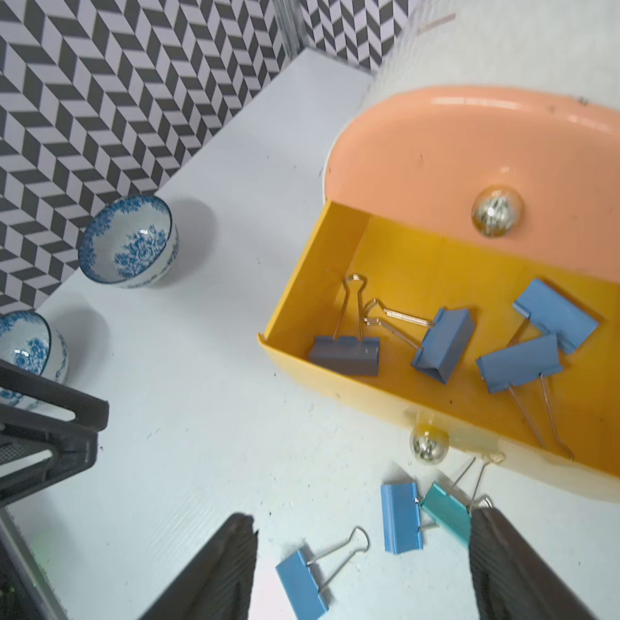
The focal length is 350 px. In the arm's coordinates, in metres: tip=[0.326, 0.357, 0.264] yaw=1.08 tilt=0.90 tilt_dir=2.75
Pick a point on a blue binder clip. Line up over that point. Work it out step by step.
Blue binder clip: pixel (302, 588)
Where the gripper would land: (370, 501)
Gap right in the image ≈ -0.060 m
Gap up in the image ≈ -0.063 m
Image right, in the arm's axes = (cos(yaw), sin(yaw)) = (cos(1.08), sin(1.08)) = (0.471, 0.882)
Image up, in the arm's axes = (-sin(yaw), cos(yaw)) = (-0.882, 0.471)
Move = gap right × image right + gap up × image up = -0.060 × (0.471, 0.882) + (-0.063) × (-0.882, 0.471) = (0.027, -0.083) m
Target = tip + move = (0.326, 0.357) + (0.027, -0.083) = (0.353, 0.274) m
Distance to move = √(0.027² + (-0.083)²) = 0.087 m
Lined up before moving (within 0.02 m)? 0.087 ≥ 0.02, so no
